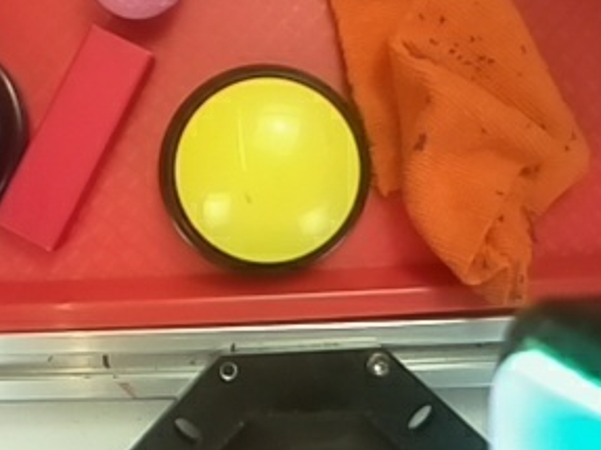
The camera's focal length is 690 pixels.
How far away does the red block seen at (x=74, y=137) sit from the point where this was shot? Use a full sentence.
The photo places the red block seen at (x=74, y=137) at a depth of 26.7 centimetres.

Please report the distance between the lens and the spot at pixel (x=430, y=436). Use a full sentence.
Looking through the camera, the spot at pixel (x=430, y=436) is about 28.1 centimetres away.

What's the z-distance of the spot at pixel (x=474, y=306) from the camera? Use a full sentence.
From the lens, the spot at pixel (x=474, y=306) is about 28.8 centimetres away.

